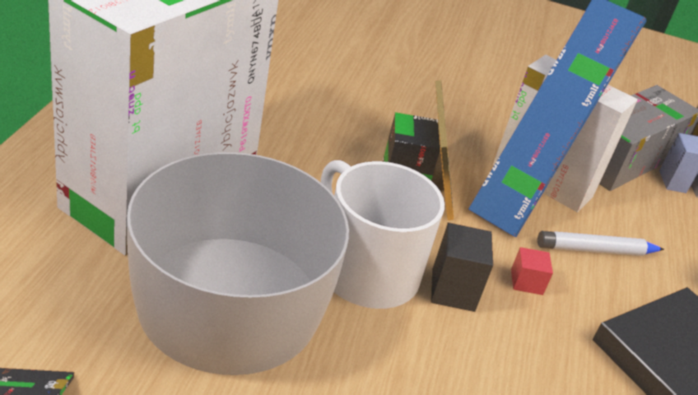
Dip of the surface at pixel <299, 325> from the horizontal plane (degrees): 86 deg
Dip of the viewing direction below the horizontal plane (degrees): 38 deg
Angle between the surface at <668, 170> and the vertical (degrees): 0 deg
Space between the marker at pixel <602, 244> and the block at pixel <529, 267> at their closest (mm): 32 millimeters
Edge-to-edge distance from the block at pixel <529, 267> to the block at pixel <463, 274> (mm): 34 millimeters
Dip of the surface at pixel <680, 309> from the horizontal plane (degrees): 0 deg
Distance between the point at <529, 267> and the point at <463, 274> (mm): 73 millimeters
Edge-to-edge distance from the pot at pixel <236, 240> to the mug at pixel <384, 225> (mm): 5 millimeters
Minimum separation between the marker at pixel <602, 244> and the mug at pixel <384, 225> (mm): 126 millimeters
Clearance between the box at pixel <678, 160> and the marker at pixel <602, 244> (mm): 117 millimeters
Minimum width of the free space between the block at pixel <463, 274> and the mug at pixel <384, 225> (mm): 10 millimeters
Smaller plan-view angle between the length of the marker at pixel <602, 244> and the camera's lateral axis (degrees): 5 deg
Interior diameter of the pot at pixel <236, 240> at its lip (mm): 152 millimeters
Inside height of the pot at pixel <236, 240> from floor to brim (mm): 83 millimeters
